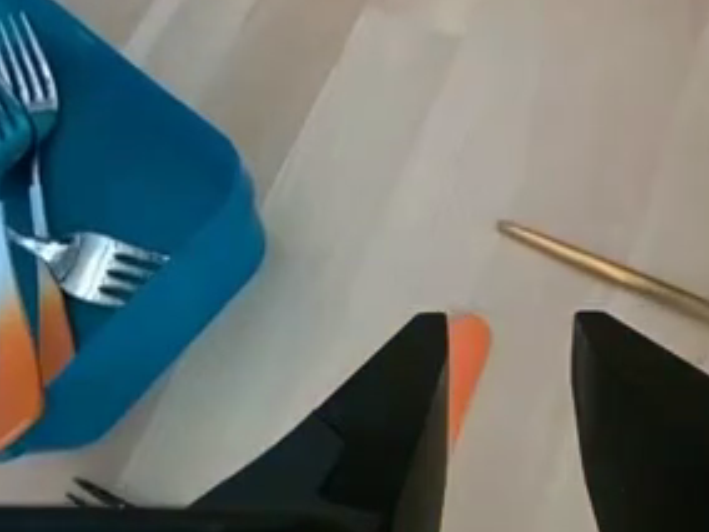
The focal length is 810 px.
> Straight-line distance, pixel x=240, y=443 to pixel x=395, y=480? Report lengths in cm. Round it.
24
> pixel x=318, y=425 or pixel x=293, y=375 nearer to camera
pixel x=318, y=425
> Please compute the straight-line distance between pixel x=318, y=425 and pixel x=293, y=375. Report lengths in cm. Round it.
23
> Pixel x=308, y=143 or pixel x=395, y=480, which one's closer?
pixel x=395, y=480
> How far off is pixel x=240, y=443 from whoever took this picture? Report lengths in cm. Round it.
30
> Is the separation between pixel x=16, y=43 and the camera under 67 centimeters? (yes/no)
Yes
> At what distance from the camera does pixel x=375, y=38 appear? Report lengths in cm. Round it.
34
